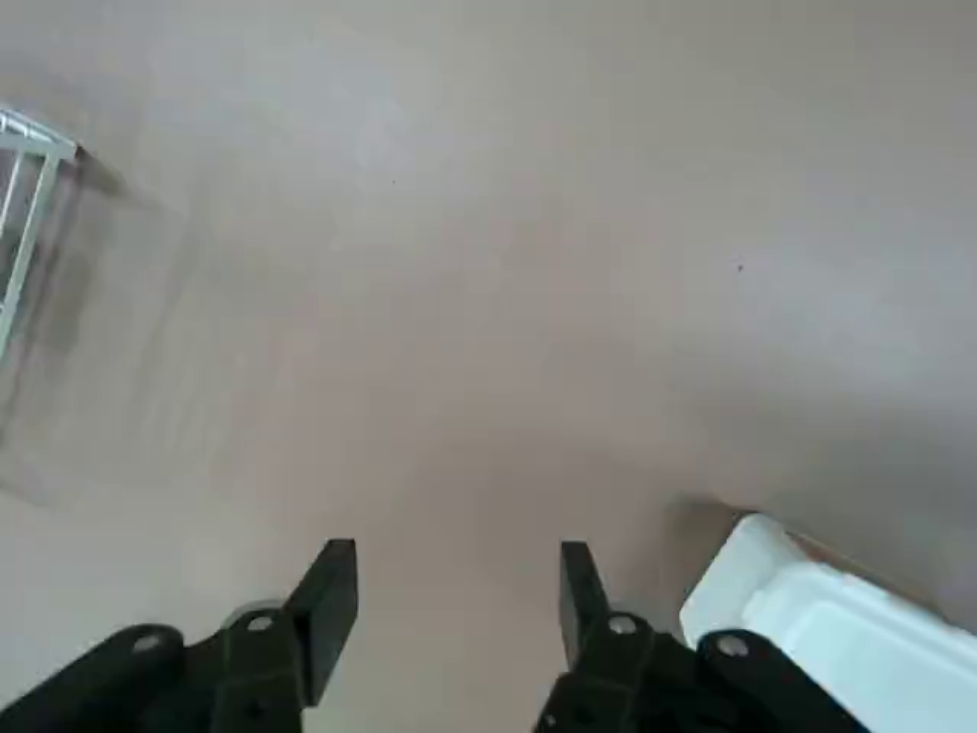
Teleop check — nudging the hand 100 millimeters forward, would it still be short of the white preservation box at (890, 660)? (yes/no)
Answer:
yes
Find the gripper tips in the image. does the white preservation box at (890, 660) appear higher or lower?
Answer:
lower
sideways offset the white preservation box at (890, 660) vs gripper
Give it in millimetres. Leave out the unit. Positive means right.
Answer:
+290
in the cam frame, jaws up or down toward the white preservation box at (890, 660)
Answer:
down
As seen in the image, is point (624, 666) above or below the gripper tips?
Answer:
below
